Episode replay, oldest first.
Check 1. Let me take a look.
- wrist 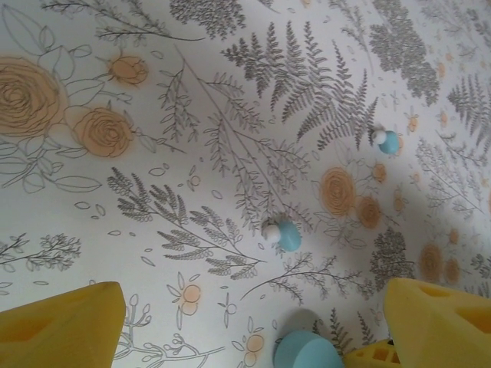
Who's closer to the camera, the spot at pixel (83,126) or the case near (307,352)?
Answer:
spot at pixel (83,126)
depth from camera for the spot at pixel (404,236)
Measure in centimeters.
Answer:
28.4
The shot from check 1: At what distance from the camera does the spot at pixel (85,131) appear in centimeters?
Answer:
15.6
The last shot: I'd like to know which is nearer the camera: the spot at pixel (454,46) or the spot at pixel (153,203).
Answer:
spot at pixel (153,203)
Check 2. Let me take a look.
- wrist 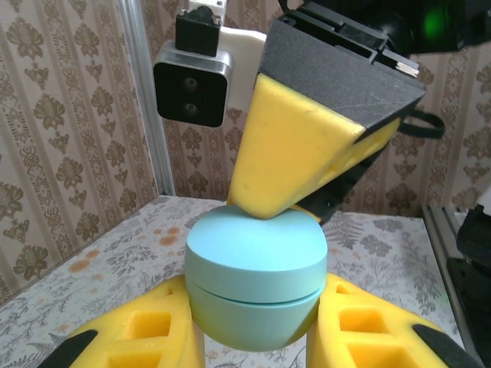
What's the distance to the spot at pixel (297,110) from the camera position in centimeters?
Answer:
8.1
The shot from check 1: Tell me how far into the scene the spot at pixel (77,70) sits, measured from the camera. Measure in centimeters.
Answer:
15.7
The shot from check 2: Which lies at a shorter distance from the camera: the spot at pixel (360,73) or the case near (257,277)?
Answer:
case near (257,277)
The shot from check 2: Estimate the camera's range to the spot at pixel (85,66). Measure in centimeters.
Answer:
68.0
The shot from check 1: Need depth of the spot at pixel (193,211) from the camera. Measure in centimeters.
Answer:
18.3
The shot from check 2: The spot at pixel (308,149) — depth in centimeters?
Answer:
8.1
